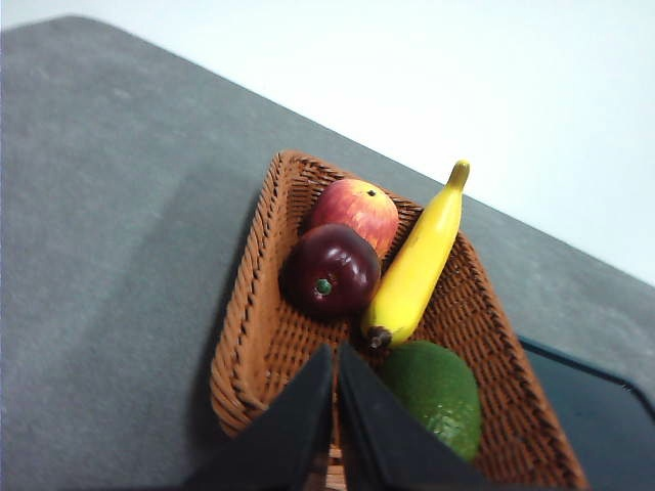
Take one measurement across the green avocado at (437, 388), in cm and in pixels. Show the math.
Actual span ≈ 6.1 cm
Endpoints: (395, 348), (480, 428)
Span in the image = sqrt((480 - 395)^2 + (428 - 348)^2) = 117 px
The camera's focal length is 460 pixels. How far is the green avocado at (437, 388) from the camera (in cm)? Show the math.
Depth = focal length * actual span / span in the image = 460 * 6.1 / 117 = 24.0 cm
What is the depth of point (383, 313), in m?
0.297
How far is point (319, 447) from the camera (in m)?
0.098
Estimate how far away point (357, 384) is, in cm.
9.7
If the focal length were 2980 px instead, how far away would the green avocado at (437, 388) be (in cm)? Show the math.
Depth = focal length * actual span / span in the image = 2980 * 6.1 / 117 = 155.4 cm
